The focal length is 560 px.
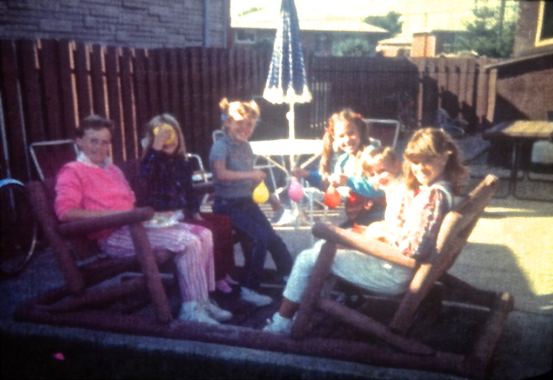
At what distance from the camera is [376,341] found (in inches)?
118

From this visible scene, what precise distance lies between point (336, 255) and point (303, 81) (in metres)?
3.64

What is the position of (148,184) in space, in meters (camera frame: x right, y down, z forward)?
(-0.82, -0.03, 3.57)

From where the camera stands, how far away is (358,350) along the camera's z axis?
256cm

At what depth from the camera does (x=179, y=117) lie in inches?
285

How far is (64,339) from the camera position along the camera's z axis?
9.49 feet

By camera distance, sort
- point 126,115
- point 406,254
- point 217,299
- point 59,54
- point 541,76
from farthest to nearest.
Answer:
point 541,76
point 126,115
point 59,54
point 217,299
point 406,254

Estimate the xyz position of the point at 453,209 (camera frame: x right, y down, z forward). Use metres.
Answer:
(0.79, 0.09, 2.48)

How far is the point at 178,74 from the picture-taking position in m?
7.14

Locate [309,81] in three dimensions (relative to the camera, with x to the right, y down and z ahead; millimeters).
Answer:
(733, -2403, 12305)

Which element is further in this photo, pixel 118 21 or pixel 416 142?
pixel 118 21

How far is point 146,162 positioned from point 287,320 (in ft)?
4.56

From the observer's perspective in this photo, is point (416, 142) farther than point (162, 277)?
No

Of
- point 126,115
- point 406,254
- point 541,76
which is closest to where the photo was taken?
point 406,254

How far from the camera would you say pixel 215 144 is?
3744 mm

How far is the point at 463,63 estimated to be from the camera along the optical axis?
15.1 meters

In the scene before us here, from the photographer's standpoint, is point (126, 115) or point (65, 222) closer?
point (65, 222)

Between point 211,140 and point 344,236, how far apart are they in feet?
17.9

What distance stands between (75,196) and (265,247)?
128 centimetres

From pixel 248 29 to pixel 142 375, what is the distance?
3417 centimetres

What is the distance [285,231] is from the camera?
5379 millimetres

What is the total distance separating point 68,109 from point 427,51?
34.1m

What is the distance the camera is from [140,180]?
3.62 metres
